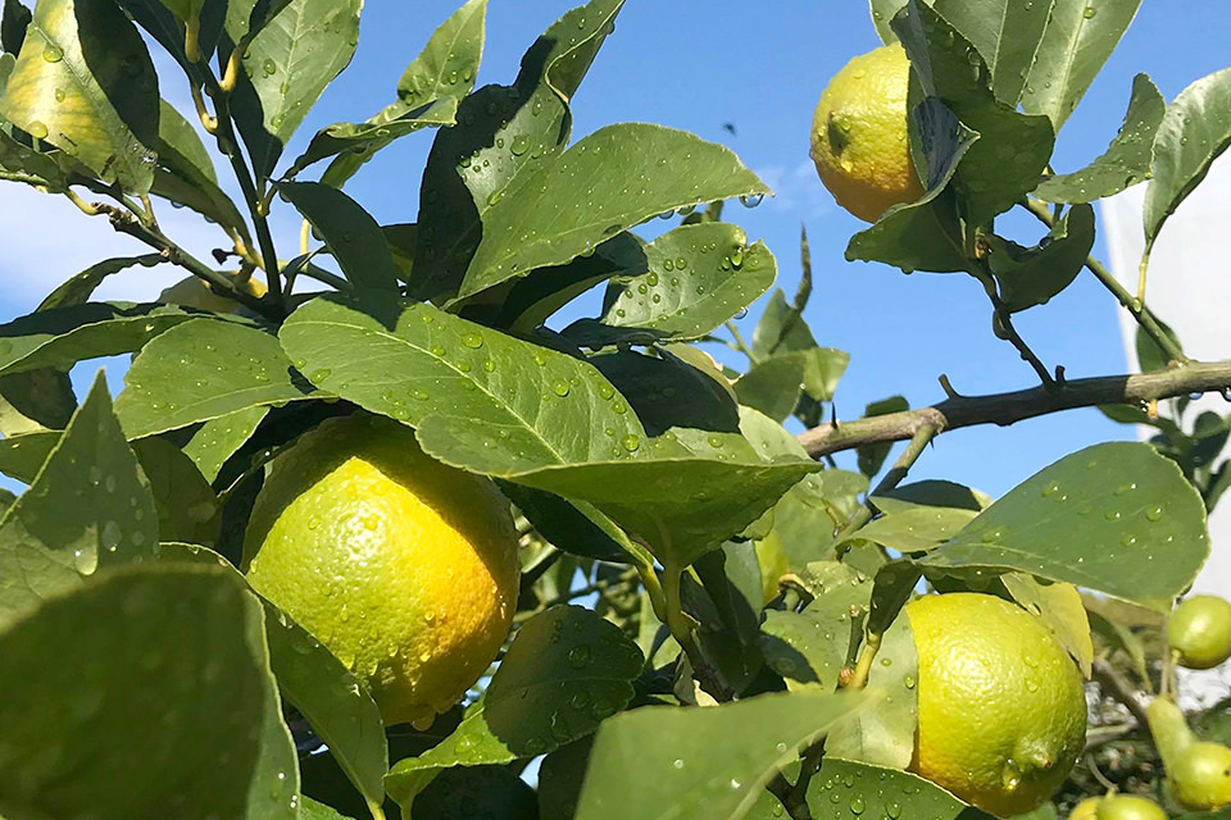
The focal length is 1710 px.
The direct distance between the ripe yellow lemon at (386, 560) and the spot at pixel (482, 395) works out to 4.9 cm.
In camera coordinates, the ripe yellow lemon at (386, 560) has a depth of 42.8 cm.
The z-distance from the camera to the citrus leaf at (462, 381) is 42.2 cm.
Taking depth into account, the citrus leaf at (462, 381) and the spot at pixel (346, 356) are 2.9 cm apart.
The estimated depth of the spot at pixel (346, 356) from the camera is 42.2 cm.
The distance between the lens and the spot at pixel (30, 650) is 28.1 cm.
From the viewpoint of this photo, the spot at pixel (482, 395) is 41.9 cm away.
